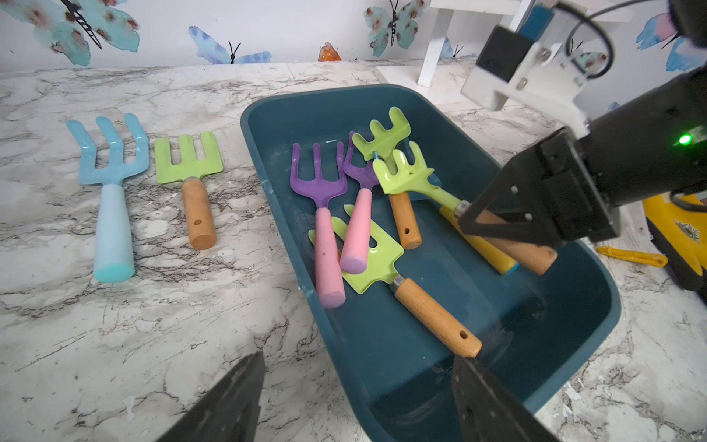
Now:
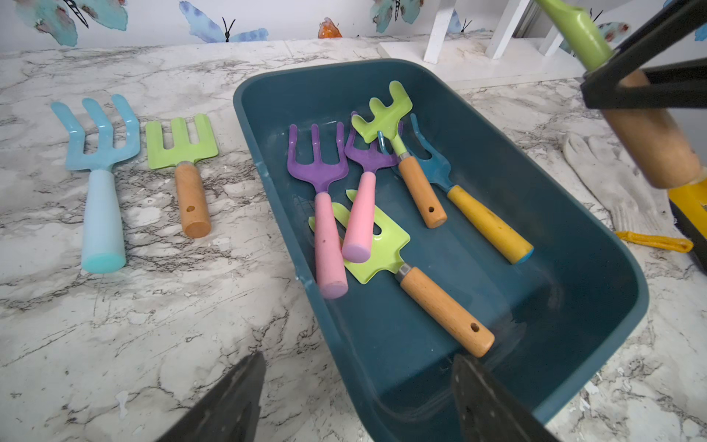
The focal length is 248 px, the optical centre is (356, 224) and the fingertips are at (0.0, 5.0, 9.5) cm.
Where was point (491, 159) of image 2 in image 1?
[479, 178]
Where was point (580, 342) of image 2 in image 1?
[559, 349]
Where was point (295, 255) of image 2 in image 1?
[297, 266]
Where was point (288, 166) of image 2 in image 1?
[291, 182]
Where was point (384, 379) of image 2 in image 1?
[379, 385]
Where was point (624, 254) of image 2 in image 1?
[599, 268]
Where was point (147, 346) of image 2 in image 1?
[153, 352]
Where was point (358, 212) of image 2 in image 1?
[355, 226]
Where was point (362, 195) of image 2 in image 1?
[359, 210]
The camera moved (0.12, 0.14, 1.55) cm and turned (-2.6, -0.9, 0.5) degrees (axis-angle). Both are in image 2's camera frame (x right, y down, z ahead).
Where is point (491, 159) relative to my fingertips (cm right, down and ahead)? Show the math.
Same point in image 1: (479, 178)
Lens distortion: small
Corrected for the turn = (479, 178) rotated by (2.6, 0.9, -0.5) degrees = (485, 165)
Disparity in x = 485 − 491 = -6 px, too small to triangulate
Depth by eye ≈ 26.8 cm
Right of the camera ≈ 14.5 cm
Down from the camera ≈ -6.6 cm
Offset = (right, down, depth) − fingertips = (14.5, -6.6, 26.8) − (0.0, 5.0, 9.5) = (14.5, -11.6, 17.3) cm
Between the fingers? no
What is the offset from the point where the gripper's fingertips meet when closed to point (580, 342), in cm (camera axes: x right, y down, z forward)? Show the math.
Same point in image 1: (559, 349)
Lens distortion: small
Corrected for the turn = (559, 349) rotated by (2.6, 0.9, -0.5) degrees = (562, 335)
Disparity in x = 562 − 580 = -18 px
Pixels from centre = 562 − 356 = 206 px
Depth = (focal length × move right − pixels from centre × move ahead) / disparity = (248 × 0.12 − 206 × 1.55) / (-18) = (29.76 − 319.3) / (-18) = -289.54 / (-18) = 16.1 cm
Right of the camera ≈ 14.5 cm
Down from the camera ≈ 7.1 cm
Offset = (right, down, depth) − fingertips = (14.5, 7.1, 16.1) − (0.0, 5.0, 9.5) = (14.5, 2.1, 6.6) cm
Between the fingers? no
